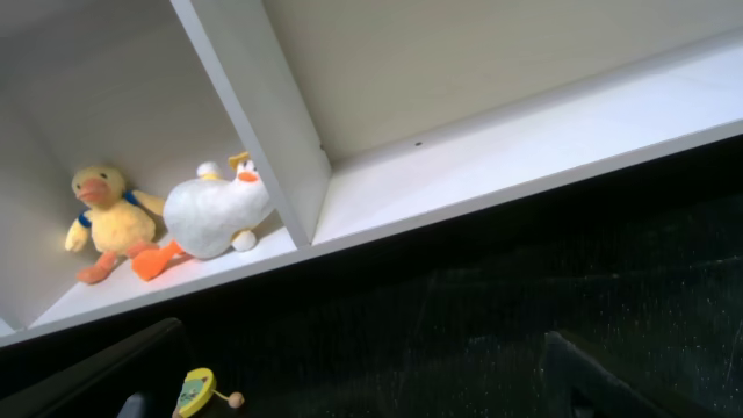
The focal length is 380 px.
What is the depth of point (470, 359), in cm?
28.0
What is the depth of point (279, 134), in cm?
32.7
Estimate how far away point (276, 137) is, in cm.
31.9
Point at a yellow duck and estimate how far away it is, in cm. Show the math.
Position in the image: (120, 224)
Edges: (108, 274), (120, 172)
Size in the image = sqrt((120 - 108)^2 + (274 - 172)^2) = 103 px
Physical size: about 11.7 cm
Depth = focal length * physical size / size in the image = 380 * 11.7 / 103 = 43.2 cm
